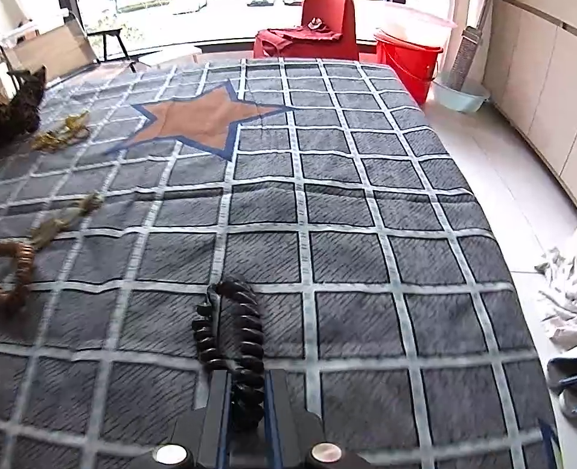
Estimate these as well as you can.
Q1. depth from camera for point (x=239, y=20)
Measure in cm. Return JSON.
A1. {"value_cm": 177.5}

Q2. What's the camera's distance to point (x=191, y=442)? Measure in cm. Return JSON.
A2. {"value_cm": 7.6}

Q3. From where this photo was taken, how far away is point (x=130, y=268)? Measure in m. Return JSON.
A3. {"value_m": 0.174}

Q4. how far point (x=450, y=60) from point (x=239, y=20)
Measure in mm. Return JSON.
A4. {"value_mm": 1094}

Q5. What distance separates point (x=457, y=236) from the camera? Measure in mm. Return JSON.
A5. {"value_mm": 197}

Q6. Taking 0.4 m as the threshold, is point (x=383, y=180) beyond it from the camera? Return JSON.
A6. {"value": false}

